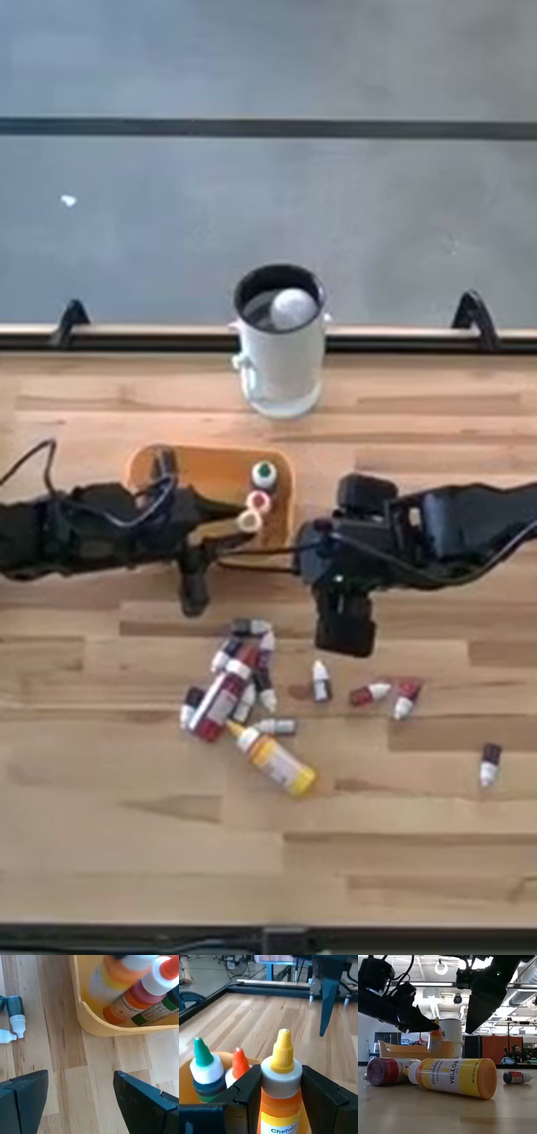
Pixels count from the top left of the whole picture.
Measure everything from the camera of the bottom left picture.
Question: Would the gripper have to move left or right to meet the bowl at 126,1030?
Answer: right

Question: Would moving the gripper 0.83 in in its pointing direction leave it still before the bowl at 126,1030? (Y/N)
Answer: Y

